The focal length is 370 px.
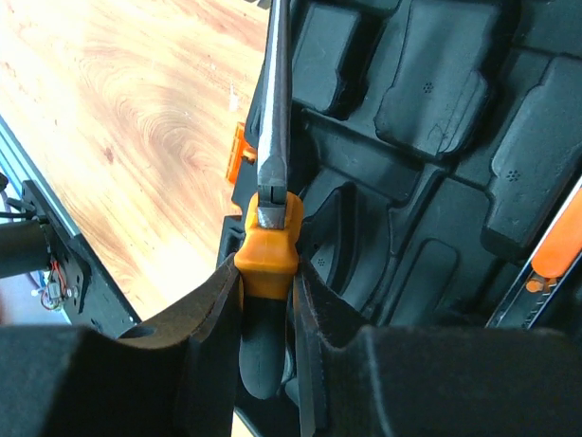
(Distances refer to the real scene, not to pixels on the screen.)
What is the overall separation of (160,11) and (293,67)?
6.29 inches

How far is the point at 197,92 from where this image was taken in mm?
239

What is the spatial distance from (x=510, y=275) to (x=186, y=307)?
4.34 inches

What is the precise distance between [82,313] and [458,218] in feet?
1.409

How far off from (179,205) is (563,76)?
0.234 metres

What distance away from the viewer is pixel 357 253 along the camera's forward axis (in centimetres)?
16.6

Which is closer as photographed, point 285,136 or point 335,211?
point 285,136

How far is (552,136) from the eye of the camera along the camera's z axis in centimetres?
10.2

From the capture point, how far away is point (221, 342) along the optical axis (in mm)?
94

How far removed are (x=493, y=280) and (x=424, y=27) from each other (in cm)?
9.1

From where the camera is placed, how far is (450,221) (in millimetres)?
140

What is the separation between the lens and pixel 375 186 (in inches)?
6.21

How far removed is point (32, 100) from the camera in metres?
0.445

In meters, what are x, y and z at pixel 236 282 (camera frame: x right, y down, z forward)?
(-0.017, 0.020, 0.117)

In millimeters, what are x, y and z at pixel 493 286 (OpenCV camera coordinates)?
(74, 25, 134)

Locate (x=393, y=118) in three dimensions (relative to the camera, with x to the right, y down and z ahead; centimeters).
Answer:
(3.6, -3.5, 12.9)

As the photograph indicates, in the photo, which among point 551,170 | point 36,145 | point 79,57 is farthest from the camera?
point 36,145

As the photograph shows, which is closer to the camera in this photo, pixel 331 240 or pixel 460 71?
pixel 460 71

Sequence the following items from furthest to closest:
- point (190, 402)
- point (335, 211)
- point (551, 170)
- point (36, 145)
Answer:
1. point (36, 145)
2. point (335, 211)
3. point (551, 170)
4. point (190, 402)

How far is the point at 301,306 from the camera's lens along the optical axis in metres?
0.095

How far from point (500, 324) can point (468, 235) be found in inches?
1.31

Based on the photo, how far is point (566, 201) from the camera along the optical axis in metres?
0.102

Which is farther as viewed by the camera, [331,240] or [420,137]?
[331,240]
